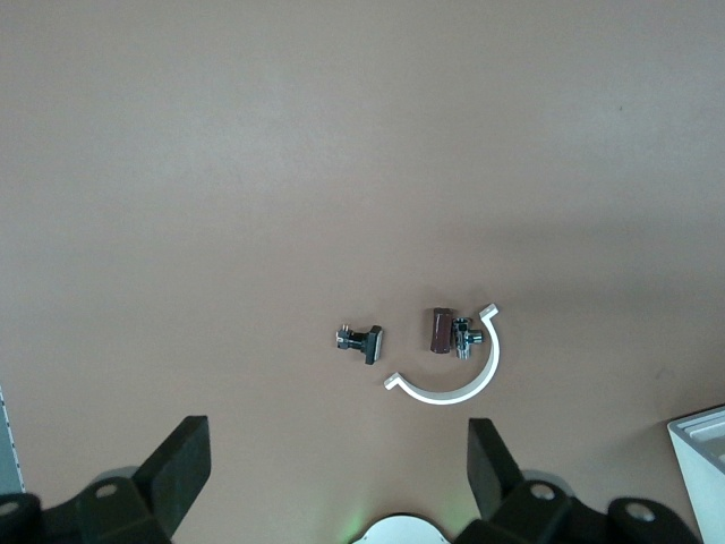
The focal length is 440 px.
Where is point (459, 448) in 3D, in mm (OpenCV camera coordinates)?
(147, 270, 691)

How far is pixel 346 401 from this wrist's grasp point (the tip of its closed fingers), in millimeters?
537

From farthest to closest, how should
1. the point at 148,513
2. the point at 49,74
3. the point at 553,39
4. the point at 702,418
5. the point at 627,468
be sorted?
the point at 627,468, the point at 702,418, the point at 49,74, the point at 553,39, the point at 148,513

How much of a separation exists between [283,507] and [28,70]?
757mm

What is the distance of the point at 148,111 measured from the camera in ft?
1.978

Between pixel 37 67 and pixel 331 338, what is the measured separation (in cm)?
55.3

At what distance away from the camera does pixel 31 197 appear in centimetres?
64.0

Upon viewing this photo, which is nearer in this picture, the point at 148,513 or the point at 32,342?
the point at 148,513

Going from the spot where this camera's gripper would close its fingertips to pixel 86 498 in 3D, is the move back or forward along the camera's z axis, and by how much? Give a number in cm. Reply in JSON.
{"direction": "back", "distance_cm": 6.1}

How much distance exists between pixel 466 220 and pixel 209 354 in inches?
17.20

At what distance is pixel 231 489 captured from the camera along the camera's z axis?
2.406ft

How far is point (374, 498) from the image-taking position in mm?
720

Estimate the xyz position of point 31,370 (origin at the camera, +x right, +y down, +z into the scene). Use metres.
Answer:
(-0.542, 0.151, 0.704)

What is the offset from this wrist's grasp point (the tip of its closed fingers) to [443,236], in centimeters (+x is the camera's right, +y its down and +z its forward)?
(11.9, -11.9, 45.4)

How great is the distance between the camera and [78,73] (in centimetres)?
59.6

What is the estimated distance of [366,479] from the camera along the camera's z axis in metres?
0.713

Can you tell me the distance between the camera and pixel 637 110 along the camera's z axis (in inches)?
22.28

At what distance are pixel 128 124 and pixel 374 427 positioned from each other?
1.883 feet

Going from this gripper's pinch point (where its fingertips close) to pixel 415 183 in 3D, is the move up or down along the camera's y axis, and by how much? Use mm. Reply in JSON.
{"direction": "up", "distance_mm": 191}

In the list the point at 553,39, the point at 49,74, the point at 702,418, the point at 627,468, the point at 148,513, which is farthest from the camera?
the point at 627,468

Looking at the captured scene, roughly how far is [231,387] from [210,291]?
156 millimetres

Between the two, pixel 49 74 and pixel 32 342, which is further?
pixel 32 342

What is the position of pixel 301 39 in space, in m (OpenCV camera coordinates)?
(-0.084, -0.311, 0.571)

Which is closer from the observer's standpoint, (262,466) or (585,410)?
(585,410)

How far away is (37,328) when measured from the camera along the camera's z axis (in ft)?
2.254

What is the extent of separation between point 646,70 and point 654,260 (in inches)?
9.82

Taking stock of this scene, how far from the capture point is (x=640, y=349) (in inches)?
25.13
